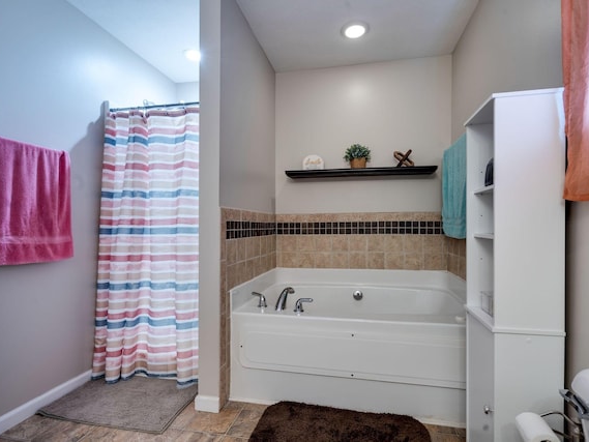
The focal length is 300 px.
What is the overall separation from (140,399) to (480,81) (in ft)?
9.82

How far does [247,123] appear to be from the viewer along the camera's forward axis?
7.26 ft

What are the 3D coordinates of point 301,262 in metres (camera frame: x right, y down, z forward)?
(0.07, 0.39, 2.80)

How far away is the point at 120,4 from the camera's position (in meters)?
2.04

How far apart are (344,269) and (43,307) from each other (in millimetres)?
2165

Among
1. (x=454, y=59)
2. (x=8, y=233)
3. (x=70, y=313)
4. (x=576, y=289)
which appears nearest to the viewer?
(x=576, y=289)

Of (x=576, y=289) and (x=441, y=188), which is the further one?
(x=441, y=188)

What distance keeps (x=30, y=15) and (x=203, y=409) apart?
2.55 metres

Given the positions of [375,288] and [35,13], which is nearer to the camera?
[35,13]

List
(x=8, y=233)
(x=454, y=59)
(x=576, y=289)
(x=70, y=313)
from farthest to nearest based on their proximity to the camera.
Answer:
(x=454, y=59) > (x=70, y=313) > (x=8, y=233) > (x=576, y=289)

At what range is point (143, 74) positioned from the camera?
2672 mm

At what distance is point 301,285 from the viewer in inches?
107

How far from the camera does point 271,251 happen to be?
2.71 m

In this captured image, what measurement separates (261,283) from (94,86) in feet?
6.23

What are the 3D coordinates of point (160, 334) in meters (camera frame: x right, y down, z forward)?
(-0.94, 0.81, 2.14)

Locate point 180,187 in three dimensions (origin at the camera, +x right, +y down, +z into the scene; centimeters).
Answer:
(-78, -23, 207)

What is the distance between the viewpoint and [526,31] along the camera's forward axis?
1388 millimetres

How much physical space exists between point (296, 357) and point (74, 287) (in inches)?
62.6

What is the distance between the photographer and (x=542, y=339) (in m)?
1.07

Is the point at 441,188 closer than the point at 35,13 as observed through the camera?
No

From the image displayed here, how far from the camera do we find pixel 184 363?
2.02m

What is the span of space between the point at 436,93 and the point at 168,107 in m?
2.19

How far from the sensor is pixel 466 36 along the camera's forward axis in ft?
7.10
